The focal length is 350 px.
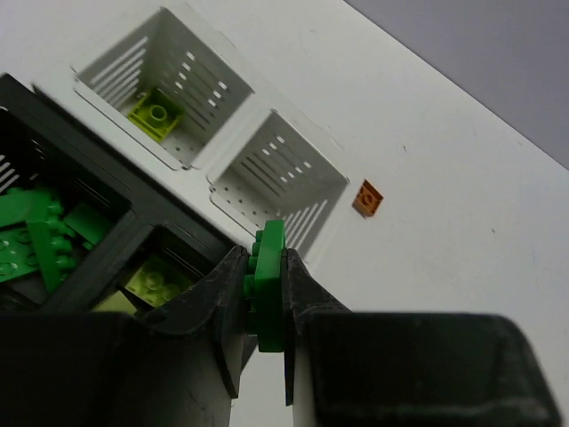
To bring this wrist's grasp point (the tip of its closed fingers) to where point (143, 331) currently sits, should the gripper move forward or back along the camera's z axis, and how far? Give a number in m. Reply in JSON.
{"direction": "back", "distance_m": 0.114}

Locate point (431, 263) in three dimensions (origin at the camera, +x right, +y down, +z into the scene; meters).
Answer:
(0.206, 0.063, 0.464)

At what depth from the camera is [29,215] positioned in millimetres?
204

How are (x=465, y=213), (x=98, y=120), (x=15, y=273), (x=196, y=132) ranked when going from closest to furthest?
(x=98, y=120) → (x=15, y=273) → (x=196, y=132) → (x=465, y=213)

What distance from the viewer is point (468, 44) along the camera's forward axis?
50.0 cm

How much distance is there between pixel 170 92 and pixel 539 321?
2.070 ft

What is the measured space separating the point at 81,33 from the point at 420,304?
47.3cm

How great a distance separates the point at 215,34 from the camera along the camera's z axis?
228 mm

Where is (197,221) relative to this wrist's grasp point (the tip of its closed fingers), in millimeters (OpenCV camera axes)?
(-41, -14, 51)

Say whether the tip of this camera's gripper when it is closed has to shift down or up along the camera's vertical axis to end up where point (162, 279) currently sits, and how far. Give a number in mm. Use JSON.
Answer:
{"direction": "down", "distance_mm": 31}

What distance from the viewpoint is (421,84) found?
1.733ft

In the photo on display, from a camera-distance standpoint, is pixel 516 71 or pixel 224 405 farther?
pixel 516 71

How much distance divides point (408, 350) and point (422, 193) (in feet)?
1.608

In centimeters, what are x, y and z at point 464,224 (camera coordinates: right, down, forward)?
(27.5, 1.1, 51.1)

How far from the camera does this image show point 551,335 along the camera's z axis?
1.830ft

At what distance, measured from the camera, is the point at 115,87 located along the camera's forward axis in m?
0.239

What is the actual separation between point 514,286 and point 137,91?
1.922ft

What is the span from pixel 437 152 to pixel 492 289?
0.219m

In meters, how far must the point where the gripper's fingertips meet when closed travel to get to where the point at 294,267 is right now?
0.034

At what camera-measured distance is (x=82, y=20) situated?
318 millimetres

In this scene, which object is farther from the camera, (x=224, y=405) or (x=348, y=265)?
(x=348, y=265)

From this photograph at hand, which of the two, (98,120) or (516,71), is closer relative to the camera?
(98,120)

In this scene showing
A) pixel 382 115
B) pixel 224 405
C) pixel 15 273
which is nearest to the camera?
pixel 224 405

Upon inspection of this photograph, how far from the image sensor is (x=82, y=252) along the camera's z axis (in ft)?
0.802

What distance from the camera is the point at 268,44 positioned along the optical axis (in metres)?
0.410

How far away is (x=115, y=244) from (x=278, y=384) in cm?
14.5

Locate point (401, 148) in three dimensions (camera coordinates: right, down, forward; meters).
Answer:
(0.171, -0.095, 0.480)
